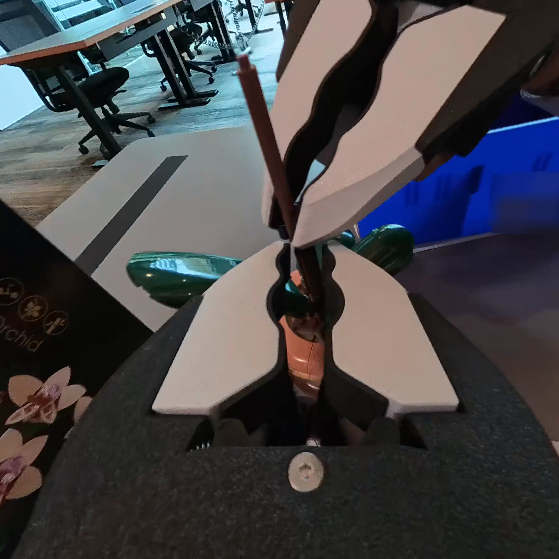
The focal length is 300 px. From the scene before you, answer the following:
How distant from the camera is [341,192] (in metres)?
0.099

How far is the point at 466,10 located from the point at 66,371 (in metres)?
0.228

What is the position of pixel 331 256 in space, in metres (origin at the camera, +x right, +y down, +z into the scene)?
(0.021, -0.009, 0.113)

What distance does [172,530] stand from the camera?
0.047m

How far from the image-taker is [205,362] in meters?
0.076

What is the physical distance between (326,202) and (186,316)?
59 mm

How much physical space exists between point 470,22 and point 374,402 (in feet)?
0.353

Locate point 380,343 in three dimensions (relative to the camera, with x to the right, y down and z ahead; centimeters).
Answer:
(2.7, 1.7, 7.7)

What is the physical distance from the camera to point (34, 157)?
2.988 metres

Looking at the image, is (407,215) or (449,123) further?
(407,215)

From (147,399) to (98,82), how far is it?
297.8 centimetres

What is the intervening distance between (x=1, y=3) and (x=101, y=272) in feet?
10.058

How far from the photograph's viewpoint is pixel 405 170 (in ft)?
0.298

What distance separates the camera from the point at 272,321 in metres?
0.086

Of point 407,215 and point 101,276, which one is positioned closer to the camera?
point 407,215

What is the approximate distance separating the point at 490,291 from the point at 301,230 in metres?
0.203

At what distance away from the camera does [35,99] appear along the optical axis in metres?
4.248

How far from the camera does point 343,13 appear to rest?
0.322 feet

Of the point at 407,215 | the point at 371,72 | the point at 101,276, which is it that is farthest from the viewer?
the point at 101,276

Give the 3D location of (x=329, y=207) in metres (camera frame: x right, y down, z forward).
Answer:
(0.019, -0.026, 0.103)

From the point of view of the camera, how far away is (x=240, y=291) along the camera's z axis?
0.099 metres

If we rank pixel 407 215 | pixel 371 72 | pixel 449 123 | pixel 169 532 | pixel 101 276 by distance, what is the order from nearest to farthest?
pixel 169 532
pixel 449 123
pixel 371 72
pixel 407 215
pixel 101 276
